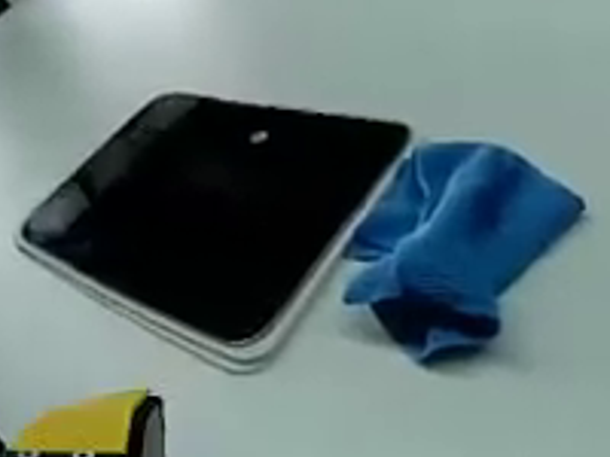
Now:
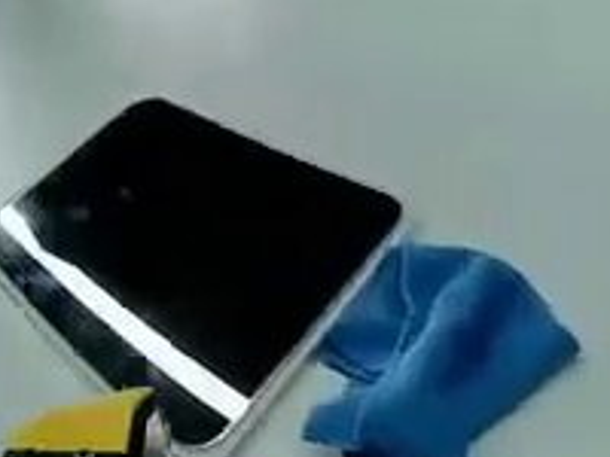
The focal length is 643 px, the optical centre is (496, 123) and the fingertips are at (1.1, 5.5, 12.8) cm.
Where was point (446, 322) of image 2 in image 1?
[464, 187]
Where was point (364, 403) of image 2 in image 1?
[395, 257]
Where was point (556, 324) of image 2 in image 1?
[562, 189]
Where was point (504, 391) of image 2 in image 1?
[524, 244]
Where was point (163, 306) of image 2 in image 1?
[195, 249]
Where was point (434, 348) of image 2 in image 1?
[456, 208]
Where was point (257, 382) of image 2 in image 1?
[291, 286]
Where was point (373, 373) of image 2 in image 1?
[400, 253]
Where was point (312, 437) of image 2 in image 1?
[352, 299]
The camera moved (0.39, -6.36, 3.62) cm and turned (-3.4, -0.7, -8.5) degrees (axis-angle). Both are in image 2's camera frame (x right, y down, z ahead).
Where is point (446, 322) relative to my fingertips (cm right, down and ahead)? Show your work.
Same point in image 1: (464, 187)
Lens distortion: small
With the camera's turn undone = (464, 187) rotated by (3.4, 0.7, 8.5) degrees = (466, 144)
Shift in y = 144 - 322 = -178 px
Pixels from centre = 144 - 123 = 21 px
Depth = (focal length * move down - pixels from centre * move ahead) / shift = (643 * (-6.36) - 21 * 3.62) / (-178) = (-4089.48 - 76.02) / (-178) = -4165.5 / (-178) = 23.4 cm
Right of the camera ≈ -1.9 cm
Down from the camera ≈ 7.5 cm
Offset = (right, down, depth) - fingertips = (-1.9, 7.5, 23.4) - (1.1, 5.5, 12.8) = (-3.0, 2.0, 10.6) cm
Is that point where the fingertips would close? no
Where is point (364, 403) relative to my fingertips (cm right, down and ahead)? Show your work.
Same point in image 1: (395, 257)
Lens distortion: too large to triangulate
Depth by eye ≈ 19.8 cm
Right of the camera ≈ -4.4 cm
Down from the camera ≈ 9.4 cm
Offset = (right, down, depth) - fingertips = (-4.4, 9.4, 19.8) - (1.1, 5.5, 12.8) = (-5.5, 3.9, 7.0) cm
Is that point where the fingertips would close? no
